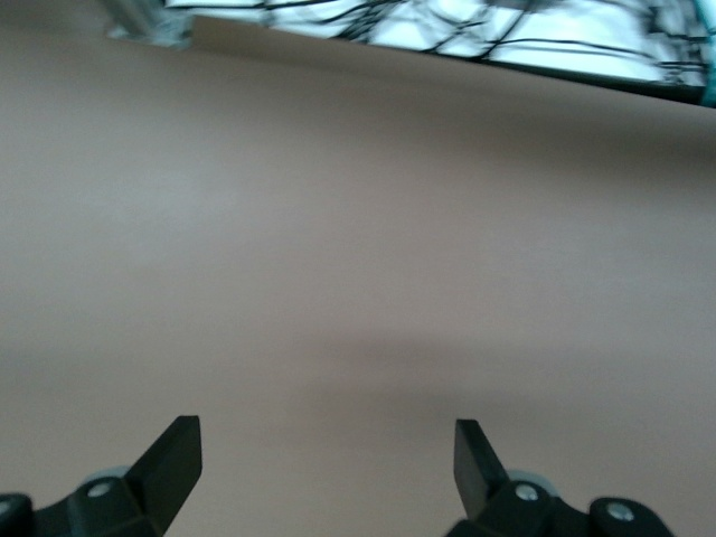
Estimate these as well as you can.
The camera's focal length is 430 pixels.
The camera sees the spot at pixel x=177, y=500 at a depth of 5.1 inches.
From where the picture was taken, the spot at pixel x=580, y=118 is about 21.7 inches away.
The depth of the spot at pixel x=481, y=270 is 21.4 inches.
The camera is separated from the spot at pixel x=386, y=119 by 20.9 inches.
Looking through the camera, the spot at pixel x=542, y=36 is about 21.3 inches away.
In camera coordinates, the spot at pixel x=364, y=460 has a depth of 21.0 inches.
The scene depth at the spot at pixel x=674, y=151 is 22.2 inches.
